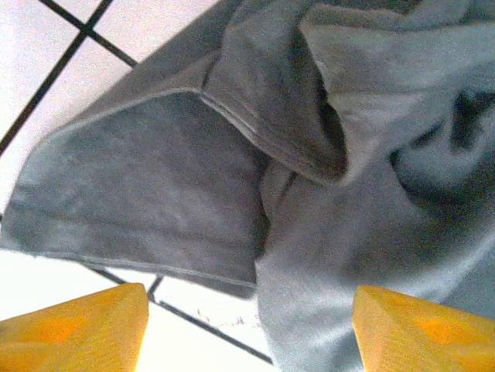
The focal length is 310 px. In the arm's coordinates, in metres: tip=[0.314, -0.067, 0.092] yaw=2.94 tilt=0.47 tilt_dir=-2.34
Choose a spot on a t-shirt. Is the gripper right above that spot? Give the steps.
T-shirt: at (155, 194)
Going straight down, the gripper lands at: (211, 240)
Gap right in the picture ≈ -0.030 m
Gap up in the picture ≈ 0.027 m
Picture right, in the arm's axes = (cos(yaw), sin(yaw)) = (cos(2.94), sin(2.94)) = (-0.980, 0.200)
Picture up, in the arm's axes = (-sin(yaw), cos(yaw)) = (-0.200, -0.980)
Move = gap right × picture right + gap up × picture up = -0.030 × (-0.980, 0.200) + 0.027 × (-0.200, -0.980) = (0.024, -0.032) m
Goal = tip + move = (0.314, -0.067) + (0.024, -0.032) = (0.338, -0.099) m
Length of the move = √(0.024² + (-0.032)²) = 0.040 m
Lined up (within 0.02 m)? 0.040 ≥ 0.02, so no
